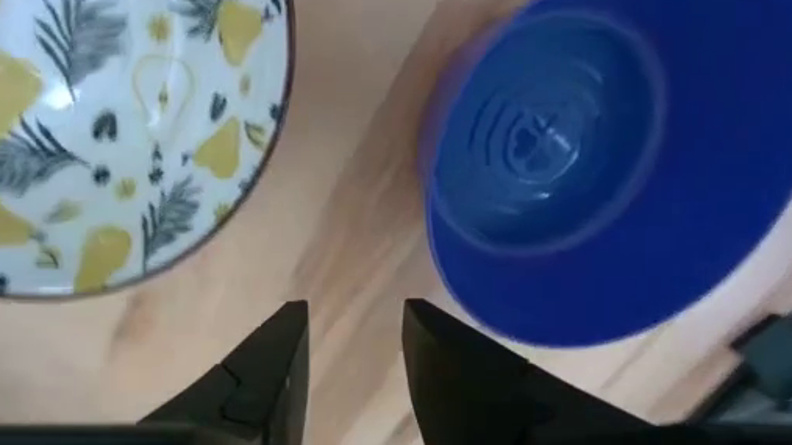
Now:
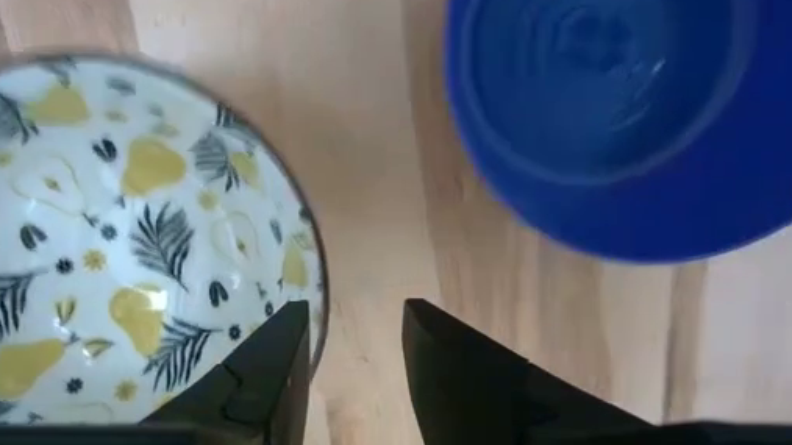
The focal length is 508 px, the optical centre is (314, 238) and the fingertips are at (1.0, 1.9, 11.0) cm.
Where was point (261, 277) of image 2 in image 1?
[165, 140]
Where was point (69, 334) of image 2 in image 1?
out of view
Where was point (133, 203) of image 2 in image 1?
out of view
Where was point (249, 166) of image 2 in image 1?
[249, 27]
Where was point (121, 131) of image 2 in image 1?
out of view
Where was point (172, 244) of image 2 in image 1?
[88, 44]
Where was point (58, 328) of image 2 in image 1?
out of view
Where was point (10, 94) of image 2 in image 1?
out of view
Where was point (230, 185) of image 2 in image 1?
[196, 31]
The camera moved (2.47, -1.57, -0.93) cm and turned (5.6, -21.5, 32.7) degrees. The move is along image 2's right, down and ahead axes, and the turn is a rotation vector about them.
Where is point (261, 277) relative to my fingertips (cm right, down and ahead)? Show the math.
Match in image 1: (165, 140)
Lens distortion: small
With the camera's turn undone = (165, 140) rotated by (-5.6, 21.5, -32.7) degrees = (337, 231)
Shift in x = 337 - 261 = 76 px
Pixels from centre = 337 - 314 = 23 px
Depth = (focal length × move right - pixels from centre × move ahead) / shift = (508 × 2.47 - 23 × (-0.93)) / 76 = (1254.76 - (-21.39)) / 76 = 1276.15 / 76 = 16.8 cm
Right of the camera = (x - centre x) × depth / focal length = (261 - 314) × 16.8 / 508 = -1.8 cm
Down from the camera = (y - centre y) × depth / focal length = (277 - 238) × 16.8 / 508 = 1.3 cm
From the fingertips = (right, down, depth) - fingertips = (-1.8, 1.3, 16.8) - (1.0, 1.9, 11.0) = (-2.8, -0.6, 5.8) cm
Is that point where the fingertips would close? no
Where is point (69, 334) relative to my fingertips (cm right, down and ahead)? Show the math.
Match in image 1: out of view, so can't triangulate
Depth by eye ≈ 17.5 cm
Right of the camera = (x - centre x) × depth / focal length = (69 - 314) × 17.5 / 508 = -8.4 cm
Down from the camera = (y - centre y) × depth / focal length = (334 - 238) × 17.5 / 508 = 3.3 cm
From the fingertips = (right, down, depth) - fingertips = (-8.4, 3.3, 17.5) - (1.0, 1.9, 11.0) = (-9.4, 1.4, 6.5) cm
Is that point where the fingertips would close? no
